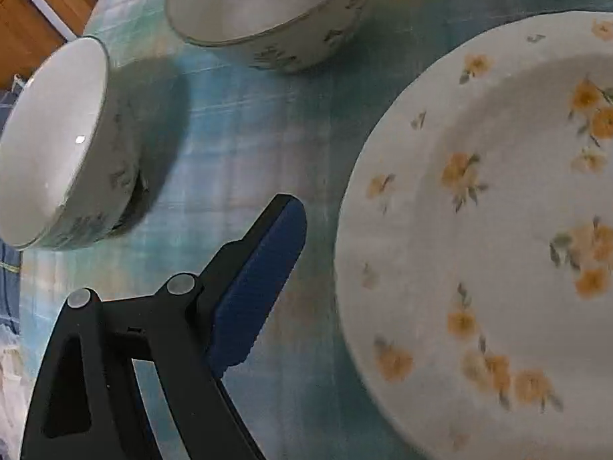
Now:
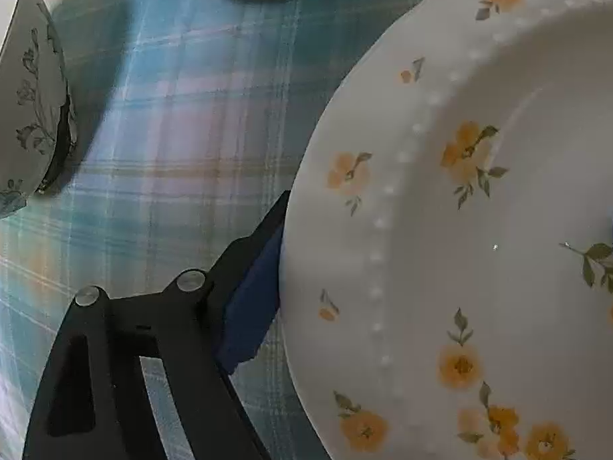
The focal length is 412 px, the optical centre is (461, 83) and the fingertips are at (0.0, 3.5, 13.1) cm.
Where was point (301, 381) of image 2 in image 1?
[349, 329]
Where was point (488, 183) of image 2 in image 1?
[476, 195]
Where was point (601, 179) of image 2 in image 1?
[560, 188]
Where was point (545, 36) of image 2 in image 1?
[510, 90]
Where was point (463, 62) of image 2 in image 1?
[453, 113]
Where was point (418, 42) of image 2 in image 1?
[421, 102]
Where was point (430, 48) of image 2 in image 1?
[429, 105]
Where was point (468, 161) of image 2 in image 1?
[461, 180]
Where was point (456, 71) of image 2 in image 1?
[449, 119]
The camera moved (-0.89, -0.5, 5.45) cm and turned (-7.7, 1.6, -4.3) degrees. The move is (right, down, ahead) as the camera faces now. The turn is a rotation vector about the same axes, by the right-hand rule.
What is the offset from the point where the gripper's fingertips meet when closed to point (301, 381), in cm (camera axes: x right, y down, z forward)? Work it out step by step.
Same point in image 1: (349, 329)
Lens distortion: too large to triangulate
Depth: about 7.3 cm
Right of the camera: about -3.8 cm
Down from the camera: about 7.0 cm
From the fingertips = (right, down, depth) - fingertips = (-3.8, 7.0, 7.3) - (0.0, 3.5, 13.1) = (-3.8, 3.5, -5.8) cm
Would closing now pinch that exact spot? no
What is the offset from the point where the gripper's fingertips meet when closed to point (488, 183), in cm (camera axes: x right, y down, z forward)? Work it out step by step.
Same point in image 1: (476, 195)
Lens distortion: small
Without the rotation = (476, 195) rotated by (7.7, -1.6, 4.3) degrees = (458, 138)
Parallax in y = 138 - 183 = -45 px
Pixels from centre = 138 - 83 = 55 px
Depth = (focal length * move down - pixels from centre * move ahead) / parallax = (412 * (-0.5) - 55 * 5.45) / (-45) = (-206 - 299.75) / (-45) = -505.75 / (-45) = 11.2 cm
Right of the camera = (x - centre x) * depth / focal length = (488 - 461) * 11.2 / 412 = 0.7 cm
Down from the camera = (y - centre y) * depth / focal length = (183 - 83) * 11.2 / 412 = 2.7 cm
From the fingertips = (right, down, depth) - fingertips = (0.7, 2.7, 11.2) - (0.0, 3.5, 13.1) = (0.7, -0.8, -1.9) cm
Would closing now pinch that exact spot? maybe
